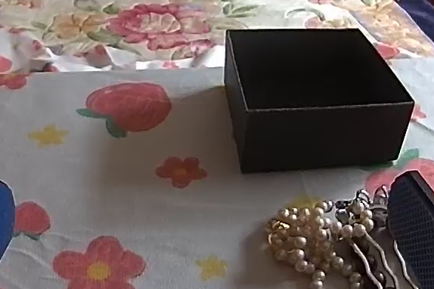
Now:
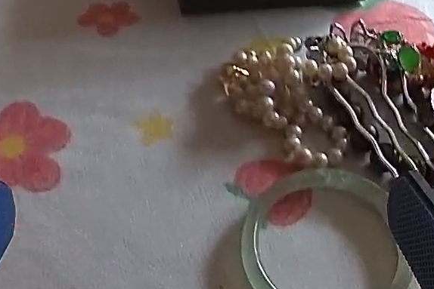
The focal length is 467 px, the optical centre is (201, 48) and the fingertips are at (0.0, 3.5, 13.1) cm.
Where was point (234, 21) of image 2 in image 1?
[284, 179]
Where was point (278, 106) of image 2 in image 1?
[308, 256]
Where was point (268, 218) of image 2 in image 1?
out of view
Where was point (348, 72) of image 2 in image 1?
[366, 231]
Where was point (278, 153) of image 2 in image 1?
out of view
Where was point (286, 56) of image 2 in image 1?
[317, 218]
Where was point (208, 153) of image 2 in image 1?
out of view
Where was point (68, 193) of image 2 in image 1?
out of view
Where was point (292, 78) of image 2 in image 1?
[321, 235]
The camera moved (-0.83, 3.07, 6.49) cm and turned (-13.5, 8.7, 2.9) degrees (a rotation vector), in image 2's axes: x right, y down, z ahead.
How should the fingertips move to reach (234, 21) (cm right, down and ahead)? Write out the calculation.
Same point in image 1: (284, 179)
Lens distortion: too large to triangulate
Estimated depth ≈ 27.9 cm
Right of the camera = (x - centre x) × depth / focal length = (234 - 201) × 27.9 / 467 = 2.0 cm
Down from the camera = (y - centre y) × depth / focal length = (21 - 48) × 27.9 / 467 = -1.6 cm
Offset = (right, down, depth) - fingertips = (2.0, -1.6, 27.9) - (0.0, 3.5, 13.1) = (2.0, -5.1, 14.8) cm
Would the fingertips close on that exact spot? no
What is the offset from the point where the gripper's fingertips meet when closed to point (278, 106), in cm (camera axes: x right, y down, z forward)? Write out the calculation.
Same point in image 1: (308, 256)
Lens distortion: too large to triangulate
Estimated depth ≈ 21.5 cm
Right of the camera = (x - centre x) × depth / focal length = (278 - 201) × 21.5 / 467 = 3.5 cm
Down from the camera = (y - centre y) × depth / focal length = (106 - 48) × 21.5 / 467 = 2.7 cm
Offset = (right, down, depth) - fingertips = (3.5, 2.7, 21.5) - (0.0, 3.5, 13.1) = (3.5, -0.8, 8.4) cm
Would the fingertips close on that exact spot? no
